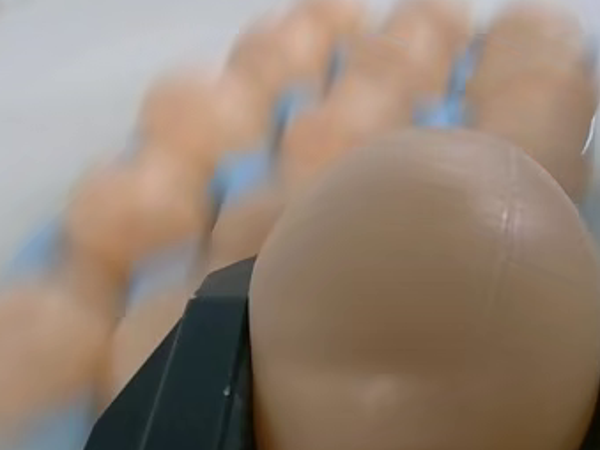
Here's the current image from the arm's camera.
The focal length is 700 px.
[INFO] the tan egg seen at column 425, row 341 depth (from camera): 6.5 cm
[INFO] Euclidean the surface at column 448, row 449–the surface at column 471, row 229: 2.1 cm
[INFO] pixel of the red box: can't see any red box
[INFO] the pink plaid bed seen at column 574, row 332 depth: not in the image
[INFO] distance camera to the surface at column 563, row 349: 6.5 cm
